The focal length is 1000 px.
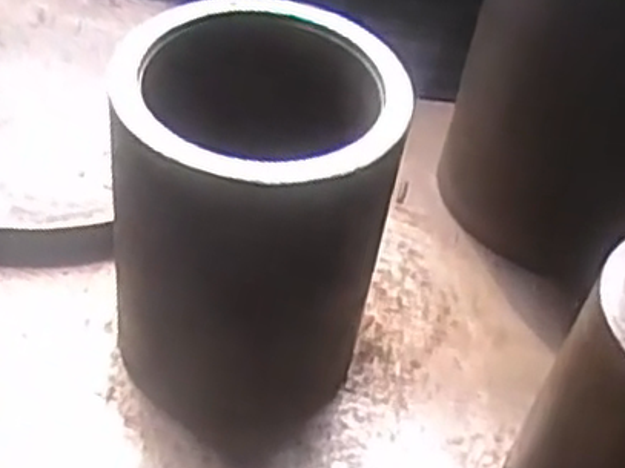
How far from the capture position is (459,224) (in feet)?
1.819

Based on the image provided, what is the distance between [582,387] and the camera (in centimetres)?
35.8

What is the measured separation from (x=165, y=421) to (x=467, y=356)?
15.1cm

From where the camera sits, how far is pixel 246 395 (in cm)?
39.8

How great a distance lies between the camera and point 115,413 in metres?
0.443

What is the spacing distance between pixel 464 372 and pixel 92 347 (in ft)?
0.585

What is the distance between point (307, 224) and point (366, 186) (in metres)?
0.033

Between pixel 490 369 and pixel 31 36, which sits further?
pixel 31 36

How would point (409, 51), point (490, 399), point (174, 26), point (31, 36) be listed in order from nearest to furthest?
point (174, 26) → point (490, 399) → point (31, 36) → point (409, 51)

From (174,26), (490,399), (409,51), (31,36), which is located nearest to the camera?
(174,26)

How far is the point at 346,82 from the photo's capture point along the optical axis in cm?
42.9

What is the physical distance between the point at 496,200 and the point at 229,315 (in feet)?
0.685

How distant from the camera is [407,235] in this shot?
540 millimetres

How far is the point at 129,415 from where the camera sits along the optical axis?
1.455 feet

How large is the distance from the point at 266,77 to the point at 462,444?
0.186m

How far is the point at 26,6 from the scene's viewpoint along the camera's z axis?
0.616m

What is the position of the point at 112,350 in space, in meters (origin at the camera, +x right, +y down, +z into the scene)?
(-0.095, 0.055, 0.467)

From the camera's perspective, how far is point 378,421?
0.455m

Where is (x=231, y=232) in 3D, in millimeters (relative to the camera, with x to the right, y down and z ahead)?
(-28, 0, 347)

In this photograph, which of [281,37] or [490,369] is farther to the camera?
[490,369]

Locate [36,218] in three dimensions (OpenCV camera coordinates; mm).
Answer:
(-139, -8, 497)

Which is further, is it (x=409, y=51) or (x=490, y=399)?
(x=409, y=51)

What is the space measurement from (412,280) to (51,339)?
0.607ft
